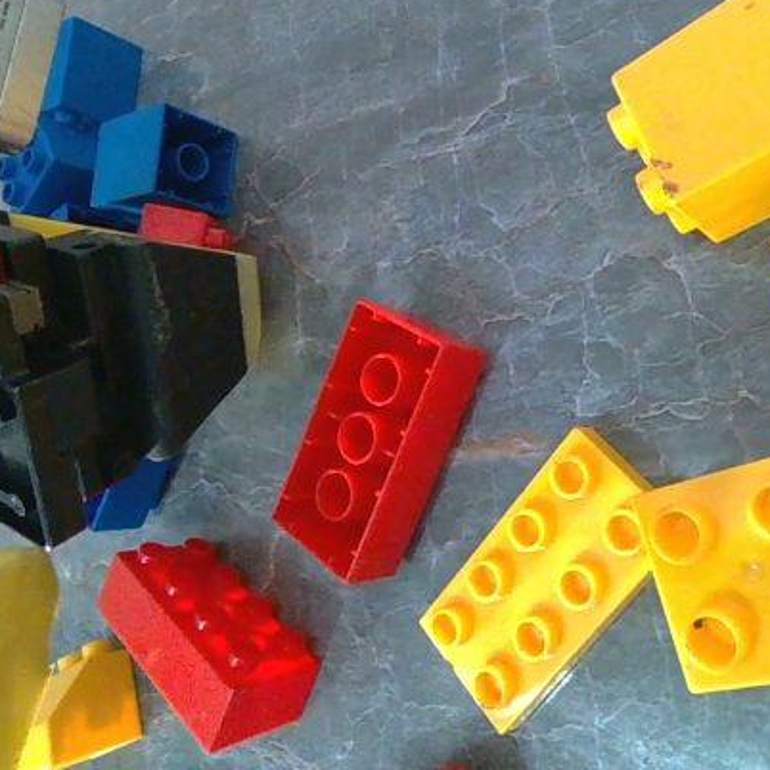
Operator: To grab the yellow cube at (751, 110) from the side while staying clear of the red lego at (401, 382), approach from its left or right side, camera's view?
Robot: Right
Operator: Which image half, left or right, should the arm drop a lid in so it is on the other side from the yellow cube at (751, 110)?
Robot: Left
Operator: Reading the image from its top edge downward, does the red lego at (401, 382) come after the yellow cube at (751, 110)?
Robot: Yes
